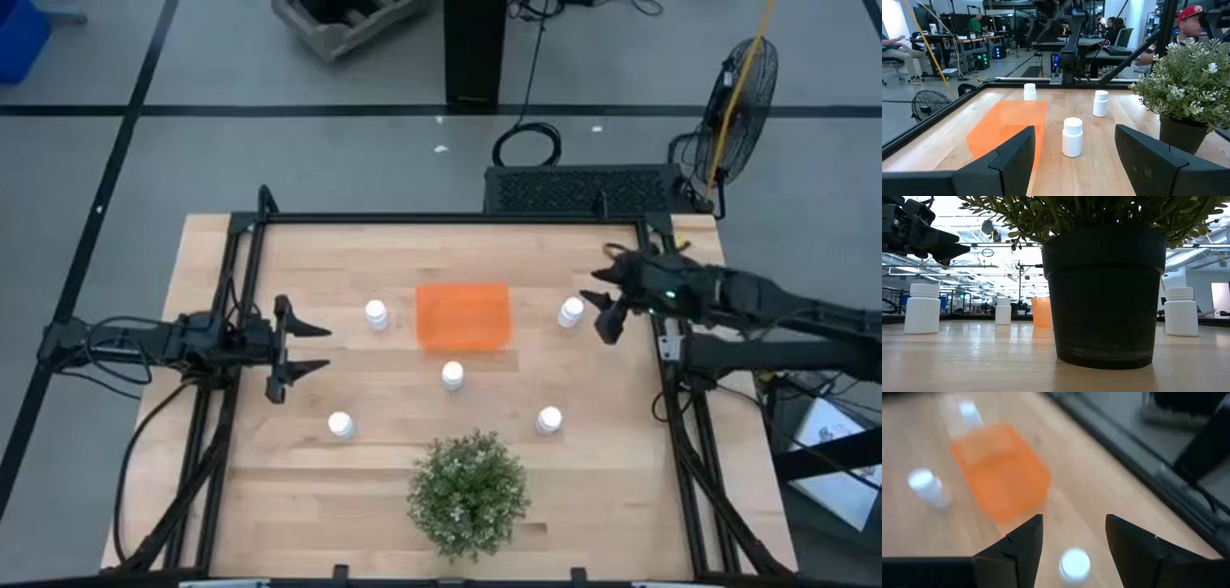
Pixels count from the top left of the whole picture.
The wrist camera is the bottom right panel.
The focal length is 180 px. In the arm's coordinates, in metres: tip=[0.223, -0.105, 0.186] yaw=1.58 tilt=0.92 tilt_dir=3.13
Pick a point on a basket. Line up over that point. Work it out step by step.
Basket: at (1001, 472)
Spot straight below the gripper: (1062, 561)
Offset right in the picture ~ -0.127 m
Offset up in the picture ~ 0.191 m
Picture right, in the arm's axes = (cos(yaw), sin(yaw)) = (cos(1.58), sin(1.58)) = (-0.009, 1.000)
Picture up, in the arm's axes = (-sin(yaw), cos(yaw)) = (-1.000, -0.009)
Move = offset right * picture right + offset up * picture up = -0.127 * (-0.009, 1.000) + 0.191 * (-1.000, -0.009) = (-0.190, -0.129) m
Goal = tip + move = (0.223, -0.105) + (-0.190, -0.129) = (0.033, -0.234) m
Distance to move = sqrt((-0.190)**2 + (-0.129)**2) = 0.230 m
Already lined up (within 0.02 m)? 0.230 >= 0.02, so no
